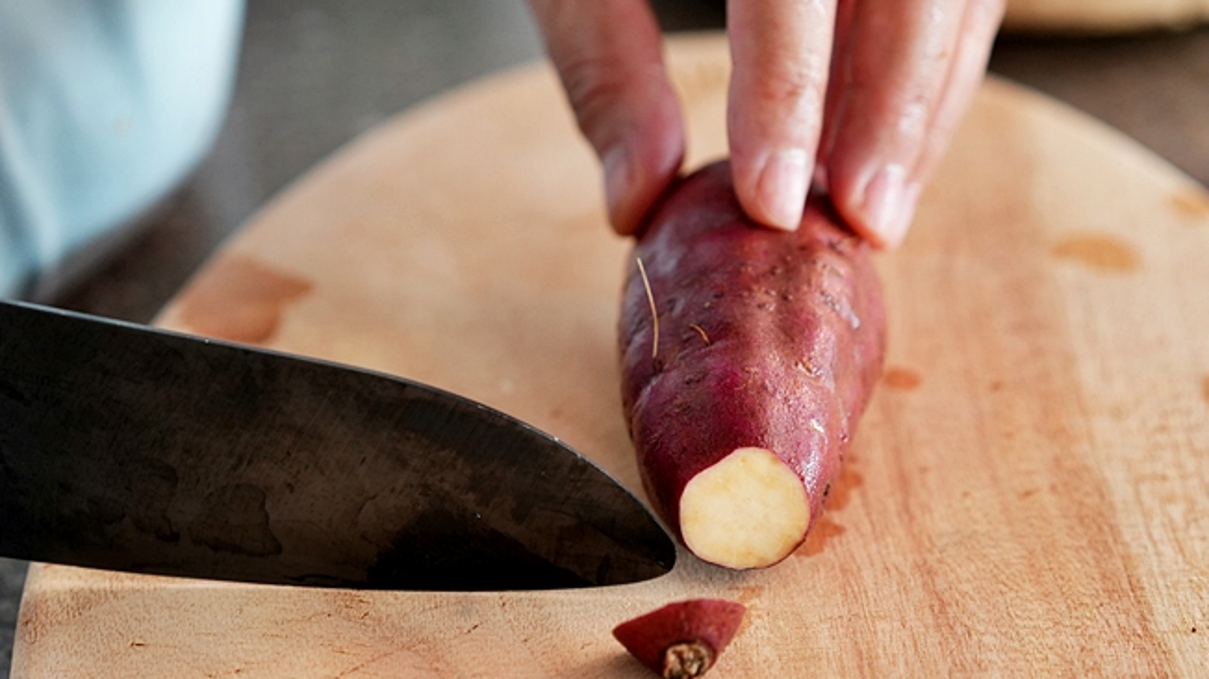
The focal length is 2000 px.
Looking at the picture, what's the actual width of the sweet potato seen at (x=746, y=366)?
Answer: 45 millimeters.
